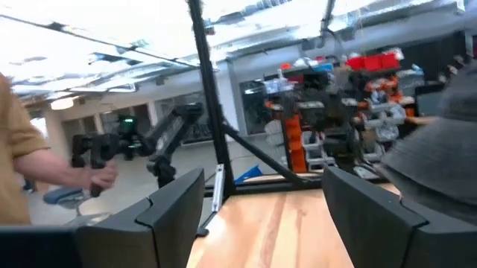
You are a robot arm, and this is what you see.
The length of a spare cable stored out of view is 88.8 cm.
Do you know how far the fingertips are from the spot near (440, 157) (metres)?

0.213 meters

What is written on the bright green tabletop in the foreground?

The tabletop is not bright green; it is a light wood colour, and no writing is visible on it.

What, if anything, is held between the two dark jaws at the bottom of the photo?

The jaws are not holding anything.

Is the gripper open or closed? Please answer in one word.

Open

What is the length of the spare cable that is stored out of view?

The spare cable is 88.8 cm long.

